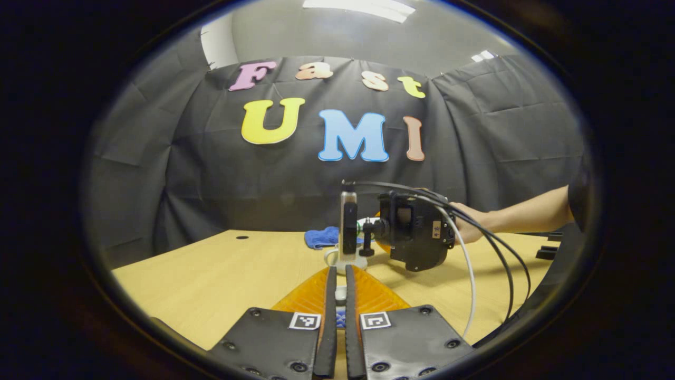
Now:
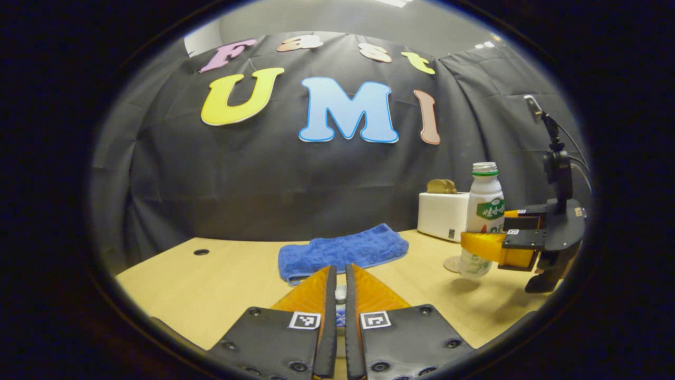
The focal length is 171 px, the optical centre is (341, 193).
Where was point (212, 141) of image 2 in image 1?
[253, 155]
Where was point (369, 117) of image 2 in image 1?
[367, 143]
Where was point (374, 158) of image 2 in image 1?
[370, 172]
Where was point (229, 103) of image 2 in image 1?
[264, 126]
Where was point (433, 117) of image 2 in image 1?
[419, 138]
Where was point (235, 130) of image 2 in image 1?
[271, 148]
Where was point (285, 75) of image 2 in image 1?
[306, 105]
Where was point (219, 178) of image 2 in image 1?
[257, 183]
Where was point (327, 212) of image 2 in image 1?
[337, 210]
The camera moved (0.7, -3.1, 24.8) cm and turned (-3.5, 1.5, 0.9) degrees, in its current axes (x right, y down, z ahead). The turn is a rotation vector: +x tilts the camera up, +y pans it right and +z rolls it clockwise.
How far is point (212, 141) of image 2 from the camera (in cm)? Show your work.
In image 1: (253, 155)
Lens distortion: too large to triangulate
Depth ≈ 44.4 cm
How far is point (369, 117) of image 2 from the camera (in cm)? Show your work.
In image 1: (367, 143)
Lens distortion: too large to triangulate
Depth ≈ 55.0 cm
